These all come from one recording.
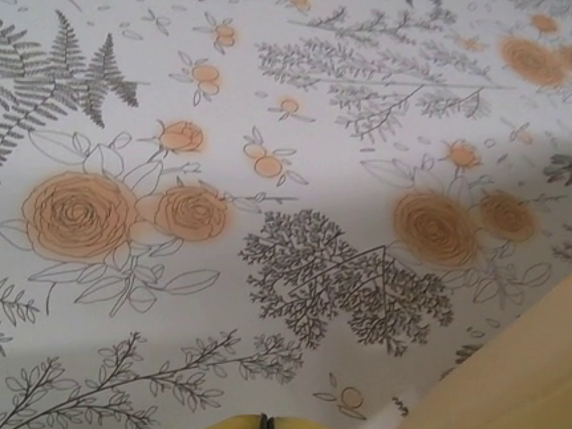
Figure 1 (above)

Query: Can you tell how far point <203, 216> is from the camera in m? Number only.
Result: 0.201
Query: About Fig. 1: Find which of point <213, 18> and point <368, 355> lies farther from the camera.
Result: point <213, 18>
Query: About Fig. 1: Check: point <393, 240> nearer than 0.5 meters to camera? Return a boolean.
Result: True
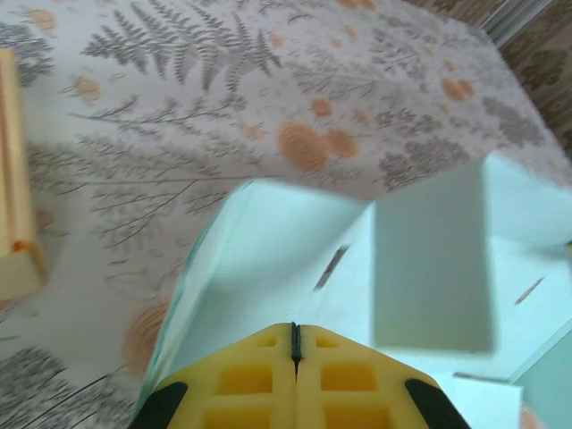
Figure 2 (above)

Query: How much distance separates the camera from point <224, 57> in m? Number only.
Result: 0.286
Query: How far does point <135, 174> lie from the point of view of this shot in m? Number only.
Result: 0.206
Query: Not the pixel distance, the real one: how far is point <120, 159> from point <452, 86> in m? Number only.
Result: 0.425
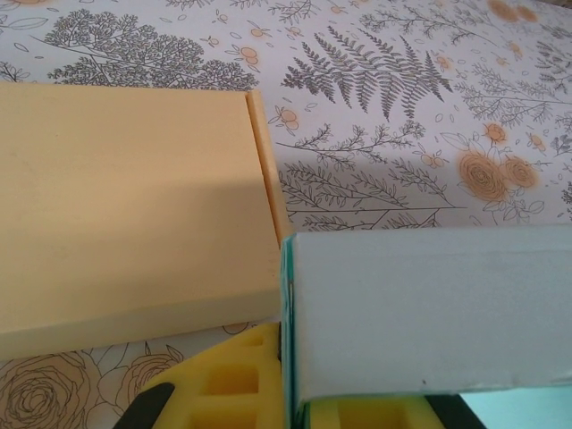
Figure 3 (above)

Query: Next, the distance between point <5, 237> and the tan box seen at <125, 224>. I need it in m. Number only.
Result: 0.037
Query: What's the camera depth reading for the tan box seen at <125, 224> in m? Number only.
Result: 0.128
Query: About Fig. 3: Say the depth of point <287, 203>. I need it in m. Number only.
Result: 0.202
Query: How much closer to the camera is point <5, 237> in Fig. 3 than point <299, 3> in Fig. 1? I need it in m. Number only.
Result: 0.193
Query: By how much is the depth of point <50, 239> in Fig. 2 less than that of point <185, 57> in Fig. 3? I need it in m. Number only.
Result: 0.058
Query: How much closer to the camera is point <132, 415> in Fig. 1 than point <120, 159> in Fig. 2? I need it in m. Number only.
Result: 0.056
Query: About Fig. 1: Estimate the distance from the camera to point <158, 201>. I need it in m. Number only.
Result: 0.199
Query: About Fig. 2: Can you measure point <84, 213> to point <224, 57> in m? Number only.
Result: 0.174
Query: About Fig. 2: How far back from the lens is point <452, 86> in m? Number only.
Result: 0.455
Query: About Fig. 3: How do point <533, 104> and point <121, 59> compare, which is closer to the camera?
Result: point <121, 59>
